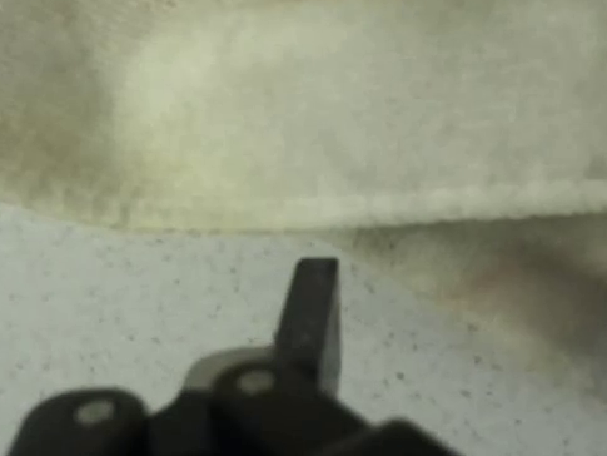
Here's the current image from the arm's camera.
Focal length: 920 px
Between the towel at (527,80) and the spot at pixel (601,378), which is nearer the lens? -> Pretty sure it's the towel at (527,80).
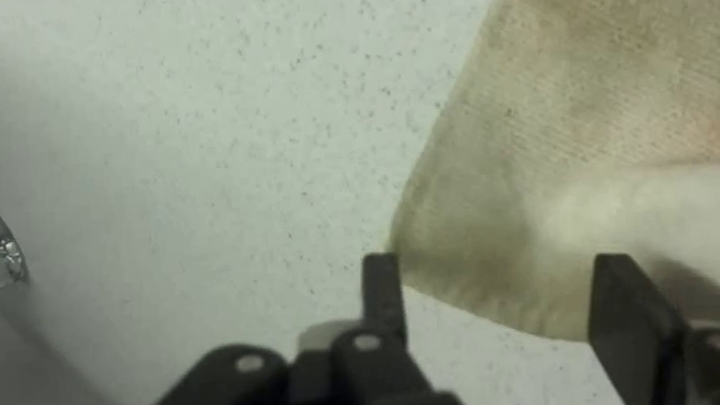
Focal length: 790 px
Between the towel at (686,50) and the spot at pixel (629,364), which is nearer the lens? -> Pretty sure it's the spot at pixel (629,364).
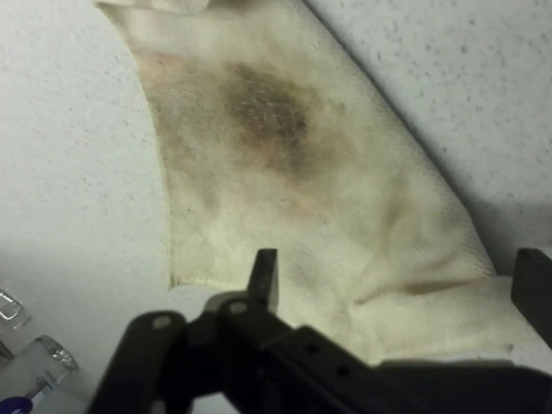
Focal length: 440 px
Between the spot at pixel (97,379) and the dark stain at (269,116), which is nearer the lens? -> Pretty sure it's the dark stain at (269,116).
